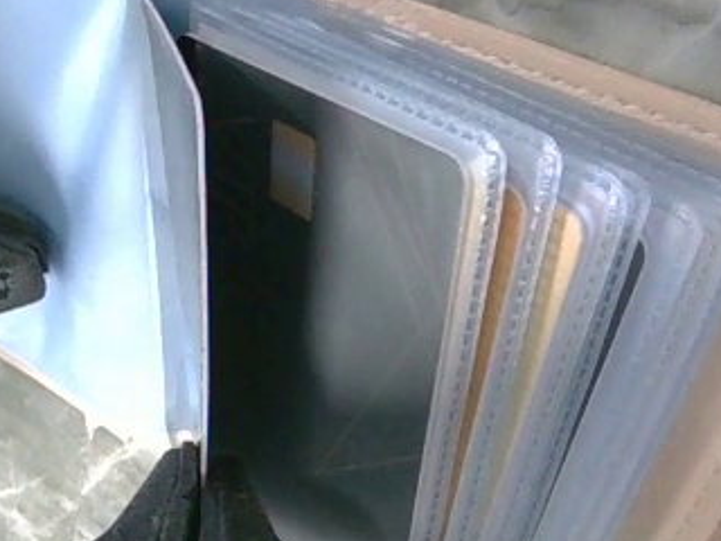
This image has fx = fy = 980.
Query: Compute the depth of the point at x=32, y=424 in camera coordinates. Tell me briefly.
Result: 22.2 centimeters or so.
Query: I'm wondering how far the point at x=440, y=465 is from the point at x=548, y=447. Tell me briefly.
Result: Looks like 1.7 centimeters.
Query: camera-to-point at x=16, y=316 minus camera-to-point at x=440, y=465? Tell me briefly.
Result: The point at x=16, y=316 is 5.7 centimeters farther back.
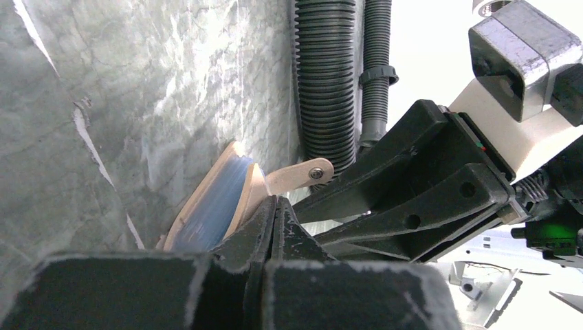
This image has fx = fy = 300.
Query: Compute the depth of the point at x=468, y=249 in camera coordinates. Tell me briefly.
Result: 44.6 centimeters or so.
Query: I'm wondering how far the point at x=468, y=249 is from the point at x=63, y=110. Tell me briefly.
Result: Looks like 51.3 centimeters.
Query: camera-to-point at x=190, y=122 minus camera-to-point at x=56, y=33? Tell me briefly.
Result: The point at x=190, y=122 is 5.3 centimeters farther back.
